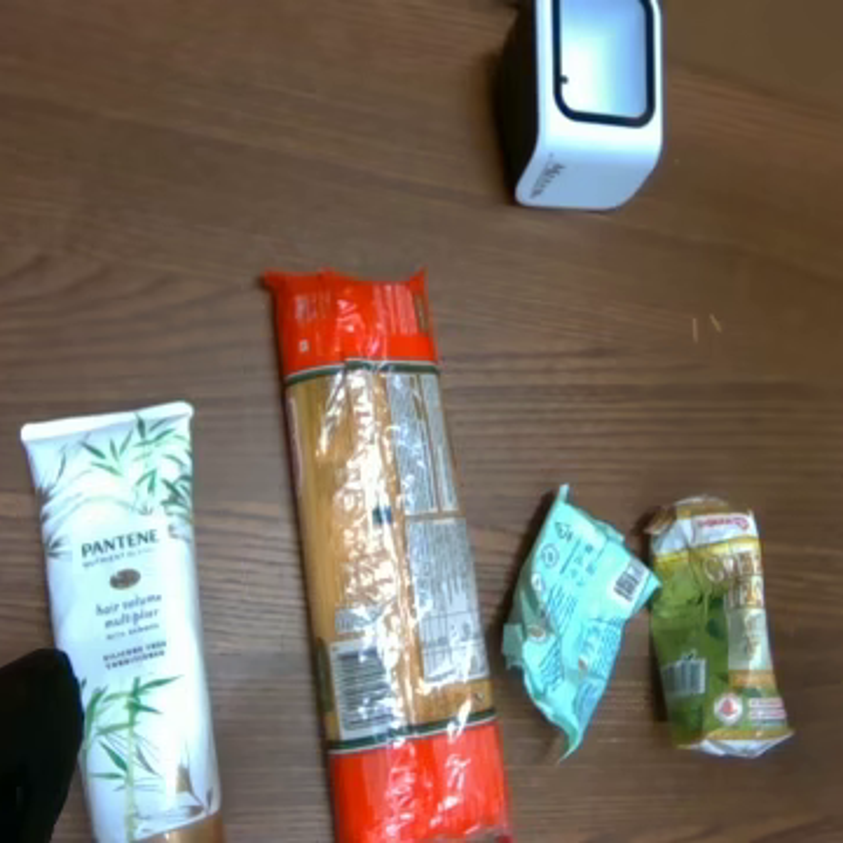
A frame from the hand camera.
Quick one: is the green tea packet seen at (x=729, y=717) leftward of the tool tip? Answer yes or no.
no
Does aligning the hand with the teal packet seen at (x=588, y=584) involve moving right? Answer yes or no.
yes
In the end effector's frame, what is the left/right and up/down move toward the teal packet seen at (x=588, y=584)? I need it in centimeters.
right 7 centimeters; down 19 centimeters
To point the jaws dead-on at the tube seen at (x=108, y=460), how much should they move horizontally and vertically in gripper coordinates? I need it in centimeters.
left 17 centimeters; down 10 centimeters
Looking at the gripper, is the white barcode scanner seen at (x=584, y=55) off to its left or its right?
right
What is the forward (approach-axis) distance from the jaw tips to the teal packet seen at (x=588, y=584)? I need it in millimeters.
approximately 264 millimeters
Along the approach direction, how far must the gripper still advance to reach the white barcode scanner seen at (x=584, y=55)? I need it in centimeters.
approximately 43 centimeters
